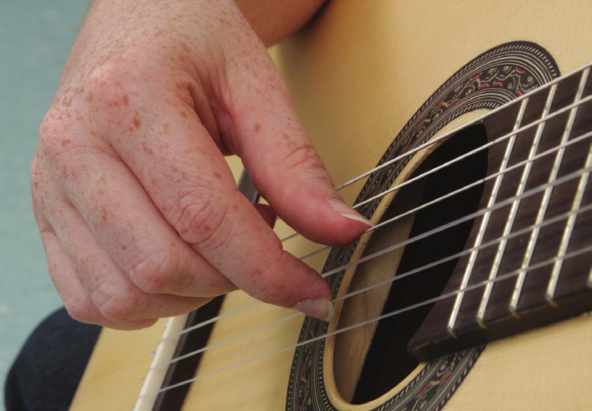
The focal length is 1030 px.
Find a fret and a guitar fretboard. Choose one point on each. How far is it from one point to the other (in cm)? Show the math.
Fret: pixel (545, 200), depth ≈ 30.2 cm
Guitar fretboard: pixel (523, 225), depth ≈ 30.7 cm
Offset across the image ≈ 0.9 cm
Depth offset = 30.7 - 30.2 = 0.5 cm
Distance = √(offset across the image² + depth offset²) = √(0.9² + 0.5²) = 1.0 cm
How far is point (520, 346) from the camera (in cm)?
30.0
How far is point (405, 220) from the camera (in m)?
0.39
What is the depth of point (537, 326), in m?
0.30
